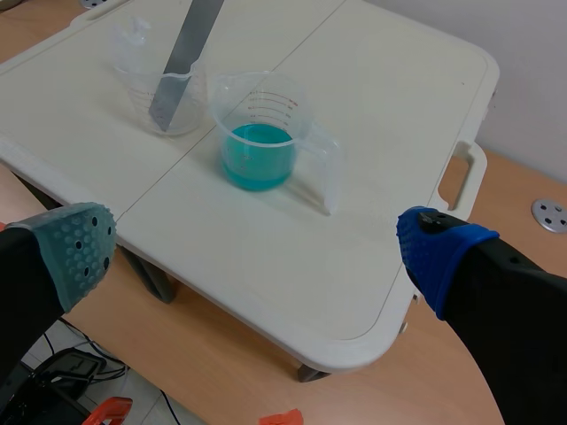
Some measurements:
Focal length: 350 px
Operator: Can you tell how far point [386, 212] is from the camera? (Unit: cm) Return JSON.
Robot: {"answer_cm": 38.8}
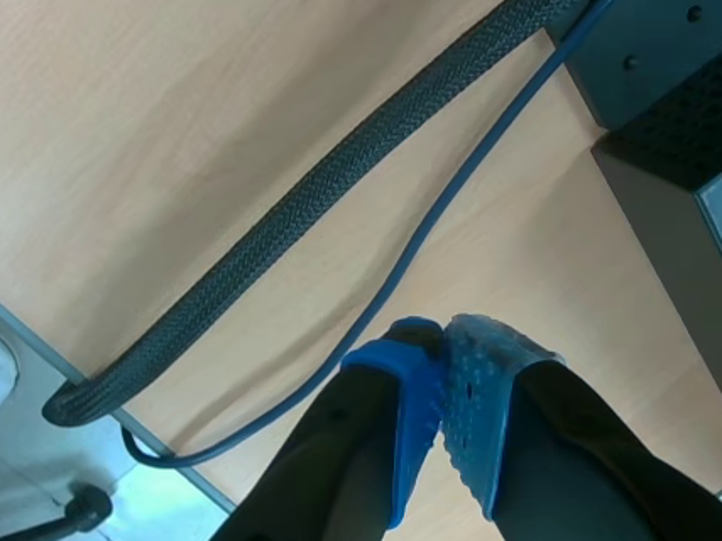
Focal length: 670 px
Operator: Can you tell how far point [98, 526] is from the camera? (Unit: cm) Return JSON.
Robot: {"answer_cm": 111.1}
